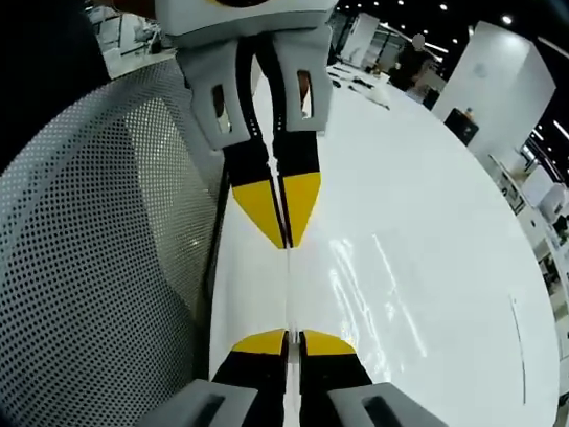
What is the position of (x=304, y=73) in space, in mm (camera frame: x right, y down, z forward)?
(9, -67, 90)

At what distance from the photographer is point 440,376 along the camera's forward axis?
155 mm

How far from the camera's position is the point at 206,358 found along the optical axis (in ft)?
0.485

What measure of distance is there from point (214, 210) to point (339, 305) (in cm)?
16.8

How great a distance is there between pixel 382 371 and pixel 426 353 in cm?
6.9

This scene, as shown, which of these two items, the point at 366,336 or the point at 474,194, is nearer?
the point at 366,336

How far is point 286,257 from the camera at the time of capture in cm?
21.9

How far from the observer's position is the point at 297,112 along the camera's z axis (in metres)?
0.101

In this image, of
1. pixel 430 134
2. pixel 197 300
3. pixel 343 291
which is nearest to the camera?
pixel 197 300

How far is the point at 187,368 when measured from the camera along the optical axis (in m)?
0.135

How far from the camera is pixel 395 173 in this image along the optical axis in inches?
15.54

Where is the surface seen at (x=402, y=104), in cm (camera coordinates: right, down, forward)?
(61.8, -59.1, 94.8)

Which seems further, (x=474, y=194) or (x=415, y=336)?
(x=474, y=194)

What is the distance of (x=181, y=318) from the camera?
15.7 cm

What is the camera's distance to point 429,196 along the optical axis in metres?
0.382

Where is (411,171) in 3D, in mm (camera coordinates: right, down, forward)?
(280, -97, 425)

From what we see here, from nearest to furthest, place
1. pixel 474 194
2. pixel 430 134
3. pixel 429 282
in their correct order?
pixel 429 282
pixel 474 194
pixel 430 134

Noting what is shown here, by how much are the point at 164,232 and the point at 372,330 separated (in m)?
0.217

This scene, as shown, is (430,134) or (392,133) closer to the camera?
(392,133)

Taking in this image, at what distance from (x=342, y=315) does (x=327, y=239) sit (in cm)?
8.9

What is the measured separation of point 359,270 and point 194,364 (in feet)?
0.634

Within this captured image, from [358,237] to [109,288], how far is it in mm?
259

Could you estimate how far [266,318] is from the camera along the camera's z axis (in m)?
0.175
